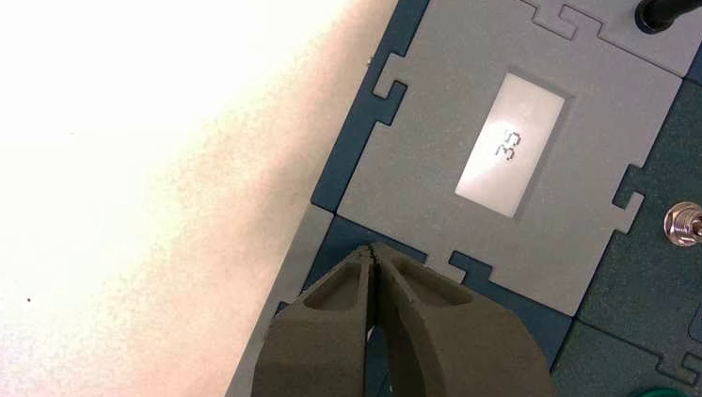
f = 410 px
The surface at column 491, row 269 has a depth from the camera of 154 mm.
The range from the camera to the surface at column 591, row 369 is 157 mm.
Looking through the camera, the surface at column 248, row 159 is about 149 mm away.
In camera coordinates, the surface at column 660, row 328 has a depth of 157 mm.
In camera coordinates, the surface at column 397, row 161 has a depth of 149 mm.
